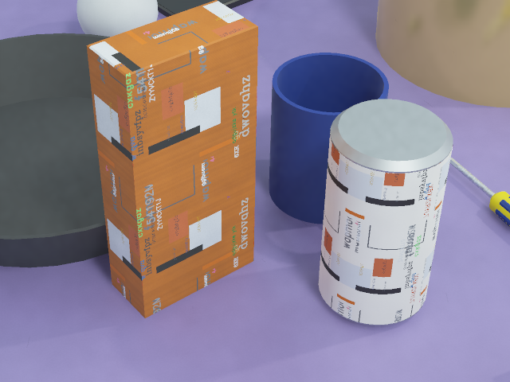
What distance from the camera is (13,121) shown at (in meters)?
0.727

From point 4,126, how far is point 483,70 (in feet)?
1.193

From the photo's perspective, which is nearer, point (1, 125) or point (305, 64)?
point (305, 64)

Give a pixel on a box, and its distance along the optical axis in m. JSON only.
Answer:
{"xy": [177, 151], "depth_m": 0.520}

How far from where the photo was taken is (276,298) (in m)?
0.592

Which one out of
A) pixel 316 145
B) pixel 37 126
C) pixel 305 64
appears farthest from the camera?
pixel 37 126

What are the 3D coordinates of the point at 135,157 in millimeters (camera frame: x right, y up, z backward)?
(-62, 17, -502)

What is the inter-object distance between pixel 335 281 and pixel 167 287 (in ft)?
0.326

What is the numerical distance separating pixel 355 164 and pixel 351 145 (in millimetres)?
11

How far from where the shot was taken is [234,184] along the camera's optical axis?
1.853 feet

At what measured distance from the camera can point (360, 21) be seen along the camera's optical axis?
864mm

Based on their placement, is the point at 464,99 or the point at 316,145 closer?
the point at 316,145

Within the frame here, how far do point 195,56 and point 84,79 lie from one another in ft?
0.913

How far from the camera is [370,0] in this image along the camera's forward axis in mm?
895

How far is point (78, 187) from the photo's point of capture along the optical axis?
0.666 m

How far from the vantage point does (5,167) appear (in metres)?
0.683

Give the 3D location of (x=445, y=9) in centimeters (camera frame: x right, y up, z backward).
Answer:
(14.3, 13.5, -72.5)

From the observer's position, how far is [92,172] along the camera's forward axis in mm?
680
